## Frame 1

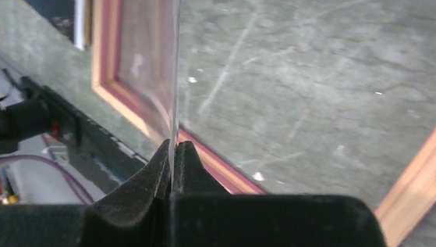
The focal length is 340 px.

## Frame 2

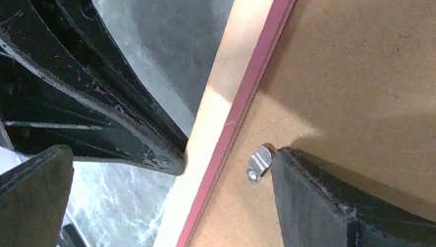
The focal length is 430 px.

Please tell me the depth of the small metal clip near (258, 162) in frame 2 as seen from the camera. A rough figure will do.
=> roughly 16 centimeters
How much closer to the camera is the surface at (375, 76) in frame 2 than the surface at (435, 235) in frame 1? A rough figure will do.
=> 11 centimeters
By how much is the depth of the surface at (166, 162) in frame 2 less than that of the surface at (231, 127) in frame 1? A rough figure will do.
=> 12 centimeters
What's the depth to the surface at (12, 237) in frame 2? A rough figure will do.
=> roughly 10 centimeters
